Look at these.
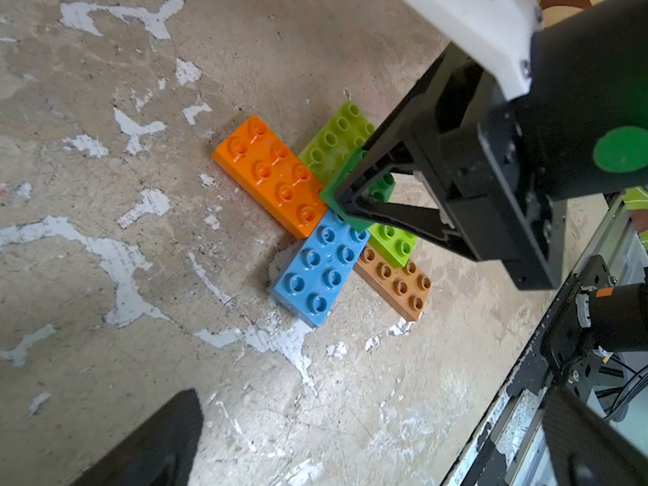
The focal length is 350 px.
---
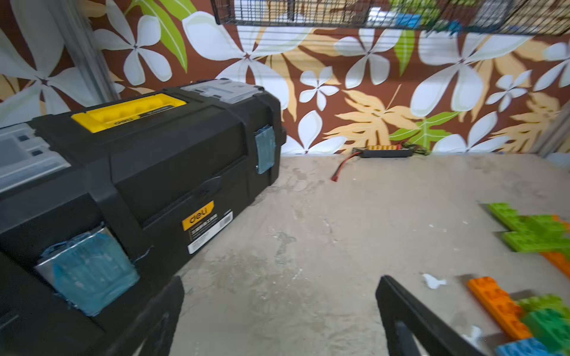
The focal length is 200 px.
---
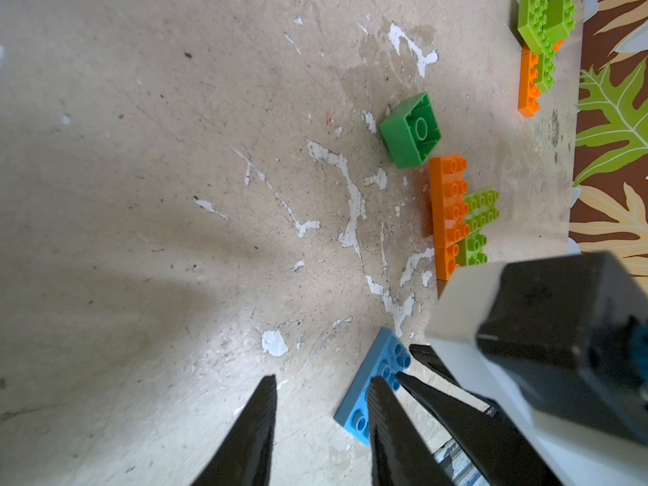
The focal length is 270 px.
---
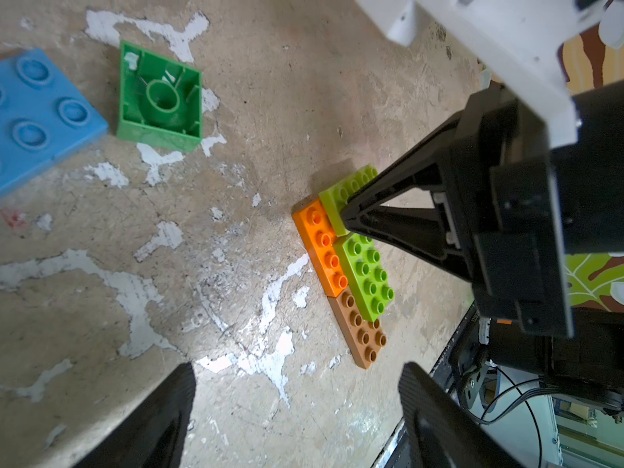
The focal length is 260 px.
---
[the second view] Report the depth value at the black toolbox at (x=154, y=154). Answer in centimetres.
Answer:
The distance from the camera to the black toolbox at (x=154, y=154) is 20.3 centimeters.
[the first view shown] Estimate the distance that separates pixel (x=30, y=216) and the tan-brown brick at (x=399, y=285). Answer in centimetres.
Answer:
distance from pixel (x=30, y=216) to the tan-brown brick at (x=399, y=285) is roughly 18.5 centimeters
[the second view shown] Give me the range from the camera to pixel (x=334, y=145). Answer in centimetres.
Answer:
The depth of pixel (x=334, y=145) is 57.6 centimeters.
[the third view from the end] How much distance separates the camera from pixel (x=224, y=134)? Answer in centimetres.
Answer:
The distance between the lens and pixel (x=224, y=134) is 26.6 centimeters.
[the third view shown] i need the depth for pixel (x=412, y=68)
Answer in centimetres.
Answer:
From where the picture was taken, pixel (x=412, y=68) is about 19.8 centimeters away.
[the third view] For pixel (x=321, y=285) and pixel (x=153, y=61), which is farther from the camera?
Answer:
When pixel (x=321, y=285) and pixel (x=153, y=61) are compared by camera distance, the farther is pixel (x=321, y=285).
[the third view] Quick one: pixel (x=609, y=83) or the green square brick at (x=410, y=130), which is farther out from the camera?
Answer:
For the green square brick at (x=410, y=130) versus pixel (x=609, y=83), the deeper object is pixel (x=609, y=83).
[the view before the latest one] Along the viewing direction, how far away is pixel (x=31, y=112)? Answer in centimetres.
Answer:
The estimated depth of pixel (x=31, y=112) from the camera is 8.3 centimeters.
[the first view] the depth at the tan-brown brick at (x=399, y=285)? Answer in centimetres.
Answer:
The z-distance from the camera to the tan-brown brick at (x=399, y=285) is 23.2 centimeters.
